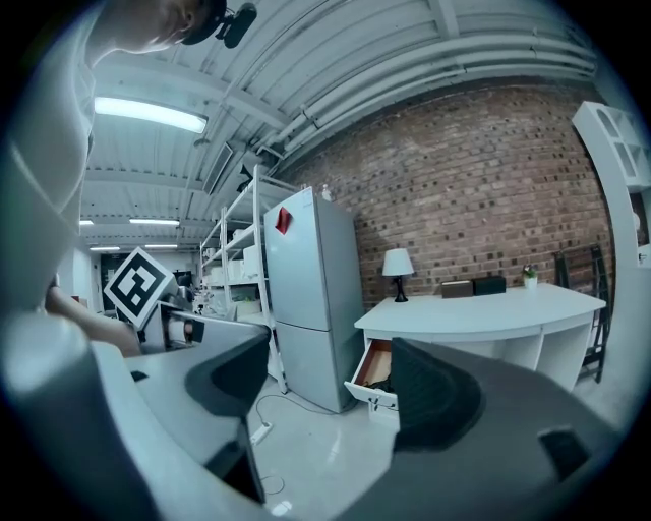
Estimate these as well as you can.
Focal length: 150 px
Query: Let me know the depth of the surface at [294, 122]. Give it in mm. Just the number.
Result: 1226
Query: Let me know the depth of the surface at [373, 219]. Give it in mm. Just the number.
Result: 1258
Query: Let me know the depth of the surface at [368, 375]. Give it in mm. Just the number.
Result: 656
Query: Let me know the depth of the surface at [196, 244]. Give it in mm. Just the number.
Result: 4593
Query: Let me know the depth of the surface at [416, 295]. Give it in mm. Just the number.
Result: 1058
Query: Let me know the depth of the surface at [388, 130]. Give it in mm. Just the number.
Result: 1117
